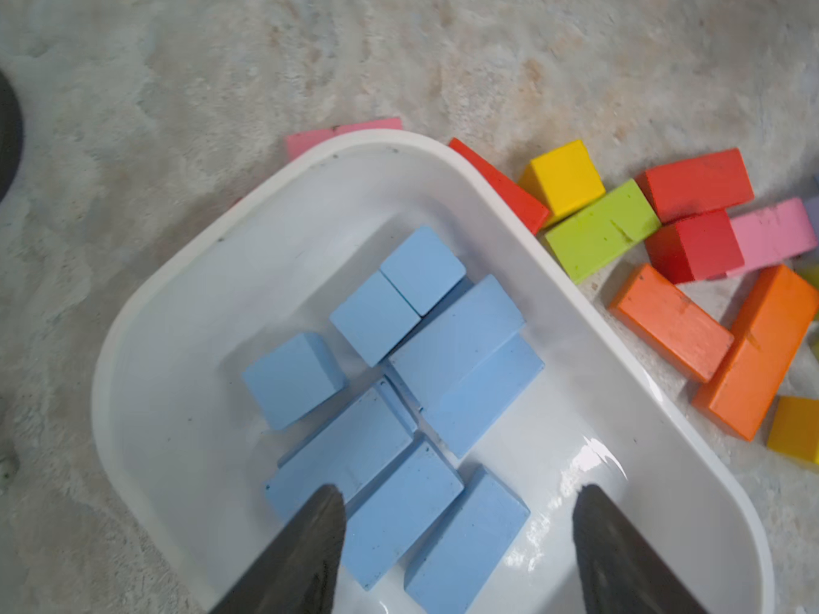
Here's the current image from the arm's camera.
**Question:** If the image were rotated 180 degrees, which side of the orange block at column 782, row 305 would the green block at column 617, row 222 be on, right or left?
**Answer:** Right

**Question:** In the camera image, which one lacks the other on its left side: the orange block at column 782, row 305 or the green block at column 617, row 222?
**Answer:** The green block

**Question:** Should a stitched panorama frame go on the right or left edge to reveal more space on the side of the gripper opposite the yellow cube at column 818, row 434?
**Answer:** Left

**Question:** In standard image coordinates, where y grows downward, which of the yellow cube at column 818, row 434 or the orange block at column 782, row 305 has the smaller y value?
**Answer:** The orange block

**Question:** If a wipe transition reveals the image starting from the right edge, is the gripper revealed before or after the yellow cube at column 818, row 434?
**Answer:** After

